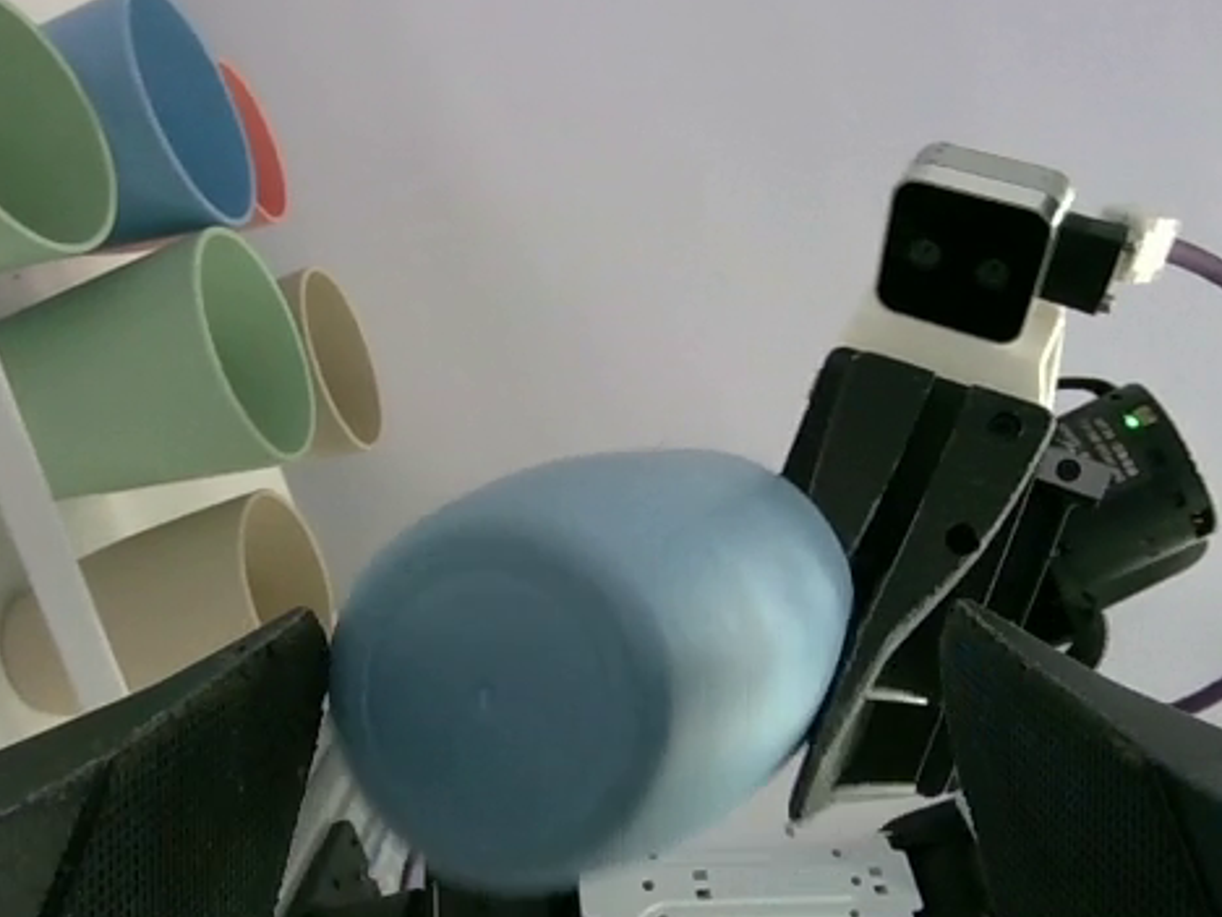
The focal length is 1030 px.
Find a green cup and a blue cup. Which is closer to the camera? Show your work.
Green cup: at (160, 374), depth ≈ 33.6 cm
Blue cup: at (583, 657), depth ≈ 13.5 cm
Depths: 13.5 < 33.6
Closer: blue cup
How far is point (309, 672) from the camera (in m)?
0.141
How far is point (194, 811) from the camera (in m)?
0.105
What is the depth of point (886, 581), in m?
0.228
